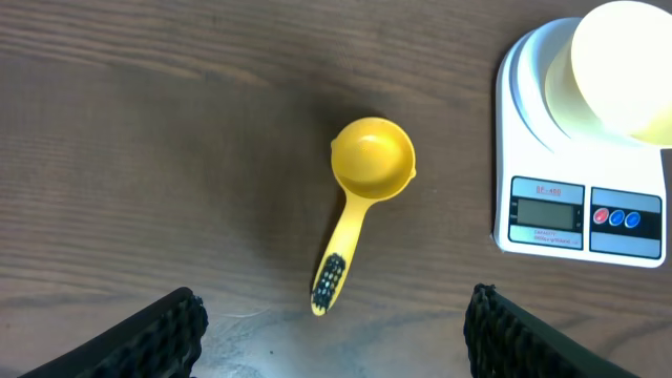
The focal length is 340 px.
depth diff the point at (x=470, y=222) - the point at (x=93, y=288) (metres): 0.047
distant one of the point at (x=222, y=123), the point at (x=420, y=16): point at (x=420, y=16)
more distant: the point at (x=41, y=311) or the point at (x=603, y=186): point at (x=603, y=186)
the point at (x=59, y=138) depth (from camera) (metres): 0.267
